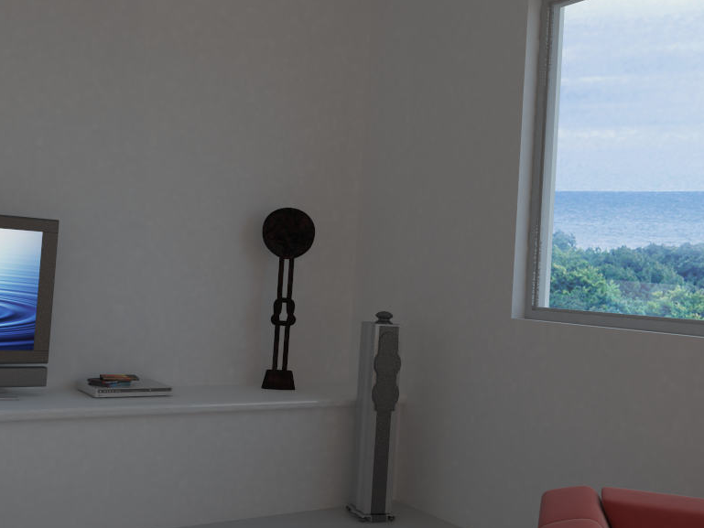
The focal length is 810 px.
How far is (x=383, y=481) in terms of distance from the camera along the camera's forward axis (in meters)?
4.63

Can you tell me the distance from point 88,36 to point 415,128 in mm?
2038

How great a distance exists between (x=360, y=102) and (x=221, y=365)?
204 cm

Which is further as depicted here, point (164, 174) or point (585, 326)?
point (164, 174)

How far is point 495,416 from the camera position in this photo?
4445mm

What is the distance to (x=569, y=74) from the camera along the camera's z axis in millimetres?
4327

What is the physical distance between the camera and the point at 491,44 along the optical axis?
465 cm

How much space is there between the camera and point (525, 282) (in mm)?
4450

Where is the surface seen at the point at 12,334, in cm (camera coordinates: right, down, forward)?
(-173, 36, 413)

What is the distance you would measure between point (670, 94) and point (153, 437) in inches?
121

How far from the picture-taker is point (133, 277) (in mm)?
4732

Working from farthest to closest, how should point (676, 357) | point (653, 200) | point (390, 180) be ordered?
1. point (390, 180)
2. point (653, 200)
3. point (676, 357)

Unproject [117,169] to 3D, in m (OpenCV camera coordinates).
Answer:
(-1.35, -0.54, 4.66)

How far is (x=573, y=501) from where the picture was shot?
2501 millimetres

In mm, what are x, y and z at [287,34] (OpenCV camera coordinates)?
(-420, -1508, 5293)

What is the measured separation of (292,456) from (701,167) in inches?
105

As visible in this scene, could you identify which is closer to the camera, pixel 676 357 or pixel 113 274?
pixel 676 357

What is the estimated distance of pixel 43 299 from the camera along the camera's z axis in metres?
4.21

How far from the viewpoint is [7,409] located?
3.78 metres

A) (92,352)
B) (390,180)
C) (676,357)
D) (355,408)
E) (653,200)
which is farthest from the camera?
(390,180)

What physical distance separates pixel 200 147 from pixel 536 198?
6.69ft

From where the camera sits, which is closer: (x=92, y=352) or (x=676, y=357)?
(x=676, y=357)

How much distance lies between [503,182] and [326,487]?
80.7 inches
